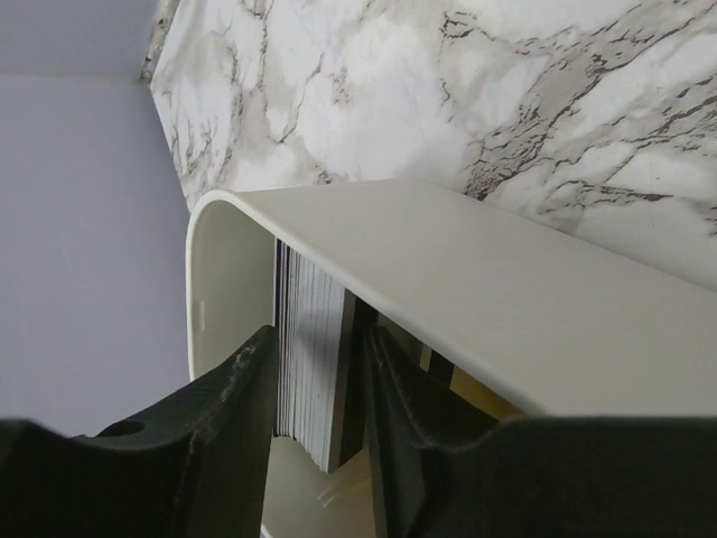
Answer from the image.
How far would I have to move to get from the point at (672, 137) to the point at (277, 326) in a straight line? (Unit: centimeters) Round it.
11 centimeters.
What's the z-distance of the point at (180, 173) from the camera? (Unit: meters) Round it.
0.35 meters.
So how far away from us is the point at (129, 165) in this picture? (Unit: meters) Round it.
0.39 meters.
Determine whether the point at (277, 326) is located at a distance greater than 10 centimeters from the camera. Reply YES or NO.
YES.
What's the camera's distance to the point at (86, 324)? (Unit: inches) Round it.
13 inches.
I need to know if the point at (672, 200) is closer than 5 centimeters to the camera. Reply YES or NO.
NO.
